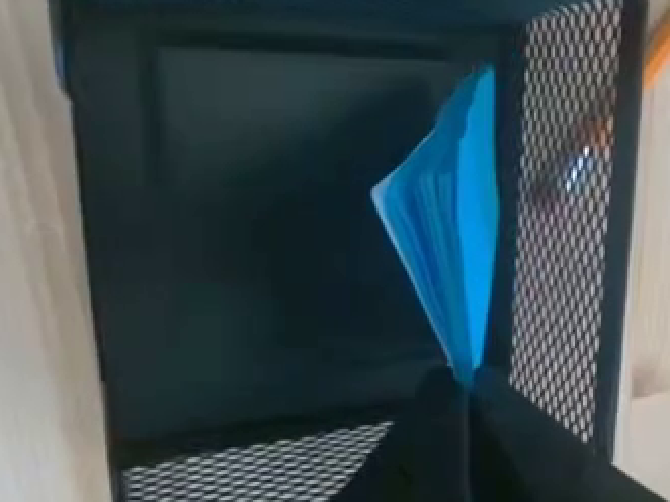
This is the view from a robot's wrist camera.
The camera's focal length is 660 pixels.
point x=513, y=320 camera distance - 17 centimetres.
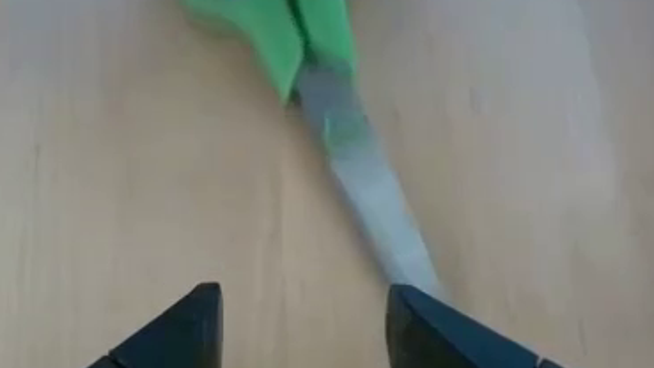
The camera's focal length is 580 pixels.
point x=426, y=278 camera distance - 15 centimetres.
